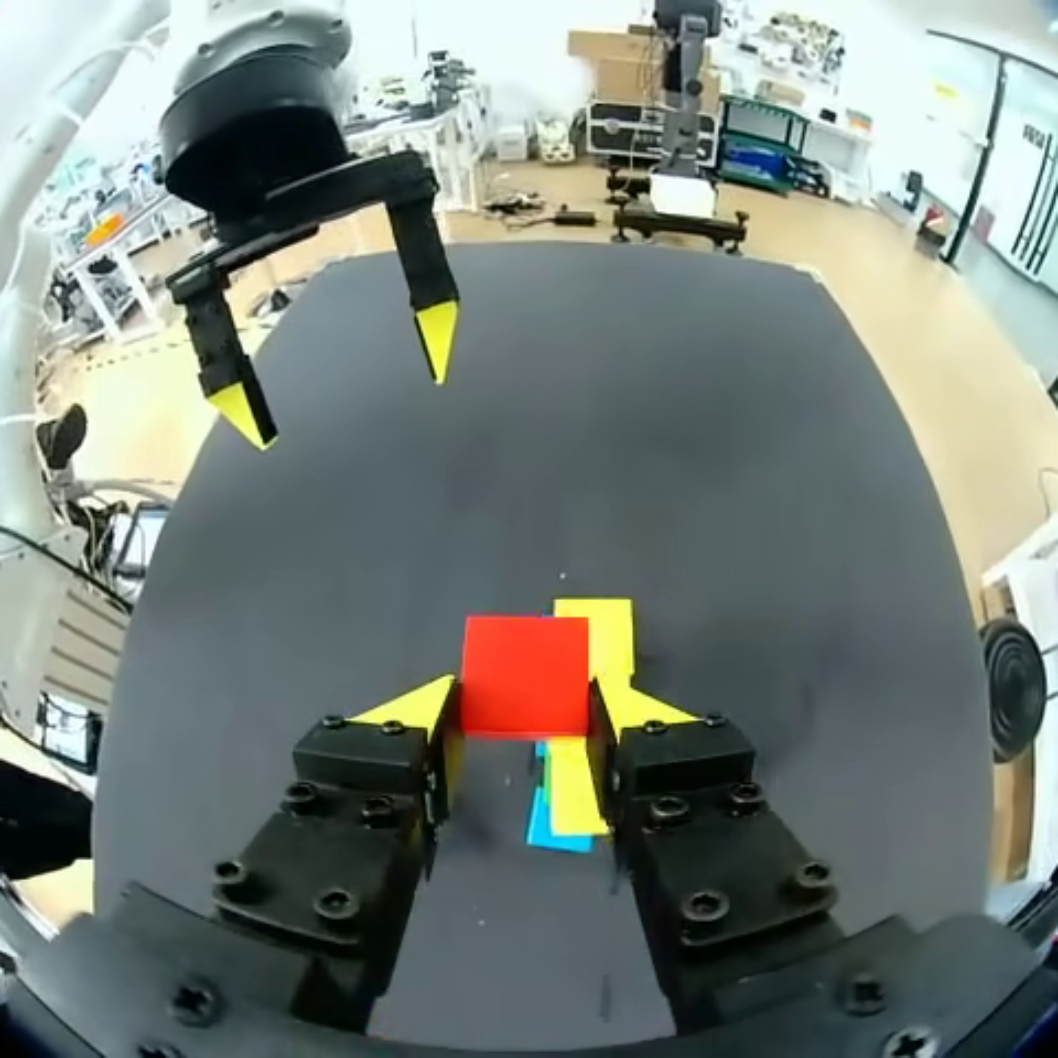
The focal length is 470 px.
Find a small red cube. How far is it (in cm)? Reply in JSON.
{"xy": [525, 673], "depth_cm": 10.3}
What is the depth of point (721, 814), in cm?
6.0
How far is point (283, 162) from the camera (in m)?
0.128
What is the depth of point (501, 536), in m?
0.299
